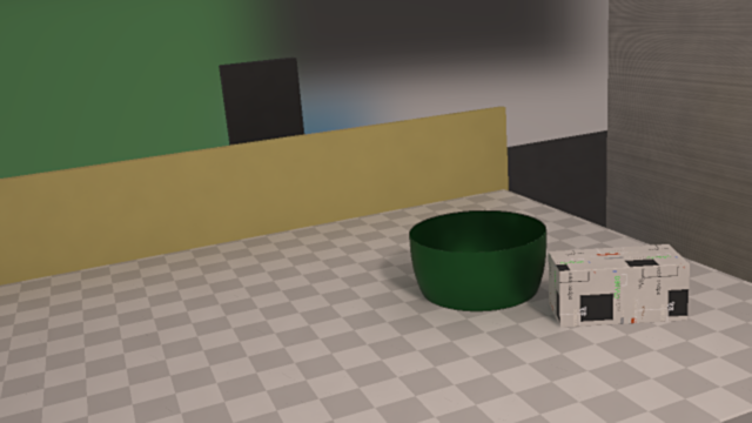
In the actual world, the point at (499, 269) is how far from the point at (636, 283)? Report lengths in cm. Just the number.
18.6
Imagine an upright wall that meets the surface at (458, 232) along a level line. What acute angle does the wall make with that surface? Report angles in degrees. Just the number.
4
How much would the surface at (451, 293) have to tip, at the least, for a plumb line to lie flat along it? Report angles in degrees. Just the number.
12
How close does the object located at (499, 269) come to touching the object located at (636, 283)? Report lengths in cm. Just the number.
1.7
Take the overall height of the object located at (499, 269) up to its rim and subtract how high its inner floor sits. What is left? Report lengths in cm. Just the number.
9.3
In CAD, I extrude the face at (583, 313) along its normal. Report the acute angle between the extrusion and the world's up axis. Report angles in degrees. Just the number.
90
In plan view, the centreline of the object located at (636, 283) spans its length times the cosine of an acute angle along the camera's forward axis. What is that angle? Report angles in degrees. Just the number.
87
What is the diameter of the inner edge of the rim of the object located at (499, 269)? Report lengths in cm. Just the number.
21.2
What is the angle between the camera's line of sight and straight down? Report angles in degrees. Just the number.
74
